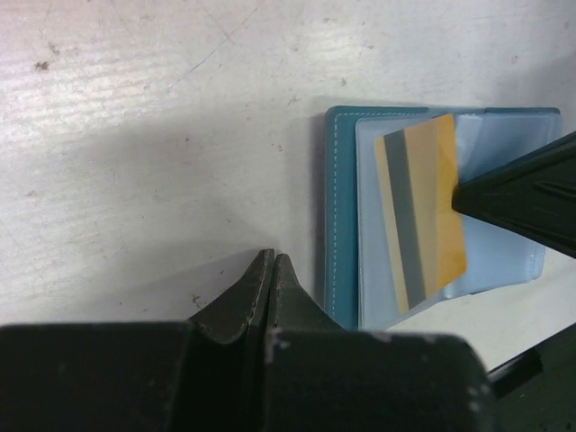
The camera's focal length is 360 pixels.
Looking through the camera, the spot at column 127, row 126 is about 122 mm away.
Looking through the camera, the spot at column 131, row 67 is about 118 mm away.
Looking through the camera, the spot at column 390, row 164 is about 152 mm away.
